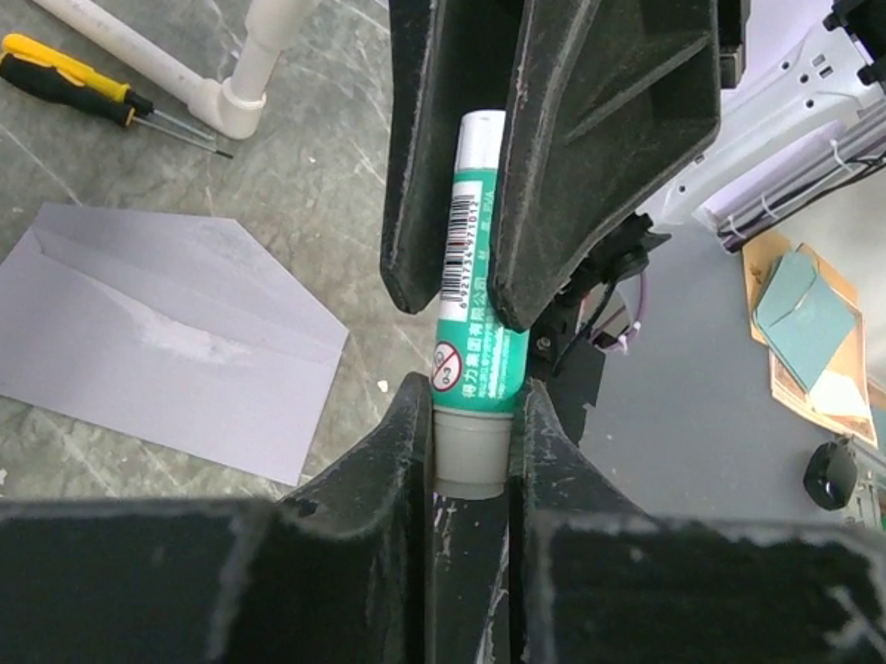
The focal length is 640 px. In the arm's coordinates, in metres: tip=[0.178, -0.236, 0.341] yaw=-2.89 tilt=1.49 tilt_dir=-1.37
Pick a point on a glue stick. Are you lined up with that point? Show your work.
Glue stick: at (482, 349)
Going straight down, the gripper lands at: (220, 595)
Gap right in the picture ≈ -0.014 m, after correcting for the viewing angle (in raw pixels, the point is right of the landing spot)
Gap up in the picture ≈ -0.006 m, after correcting for the viewing angle (in raw pixels, the point is above the landing spot)
Picture right, in the arm's axes = (cos(yaw), sin(yaw)) = (cos(-2.89), sin(-2.89)) = (-0.969, -0.249)
Picture up, in the arm's axes = (-sin(yaw), cos(yaw)) = (0.249, -0.969)
Move = gap right × picture right + gap up × picture up = -0.014 × (-0.969, -0.249) + (-0.006) × (0.249, -0.969) = (0.012, 0.009) m
Target = tip + move = (0.178, -0.236) + (0.012, 0.009) = (0.190, -0.227) m
Distance to move = √(0.012² + 0.009²) = 0.015 m
Lined up (within 0.02 m)? 0.015 < 0.02, so yes
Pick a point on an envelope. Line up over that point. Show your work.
Envelope: at (139, 324)
Going straight down, the gripper lands at: (220, 595)
Gap right in the picture ≈ -0.093 m
Gap up in the picture ≈ 0.160 m
Picture right, in the arm's axes = (cos(yaw), sin(yaw)) = (cos(-2.89), sin(-2.89)) = (-0.969, -0.249)
Picture up, in the arm's axes = (-sin(yaw), cos(yaw)) = (0.249, -0.969)
Move = gap right × picture right + gap up × picture up = -0.093 × (-0.969, -0.249) + 0.160 × (0.249, -0.969) = (0.130, -0.132) m
Target = tip + move = (0.178, -0.236) + (0.130, -0.132) = (0.308, -0.368) m
Distance to move = √(0.130² + (-0.132)²) = 0.185 m
Lined up already (within 0.02 m)? 0.185 ≥ 0.02, so no
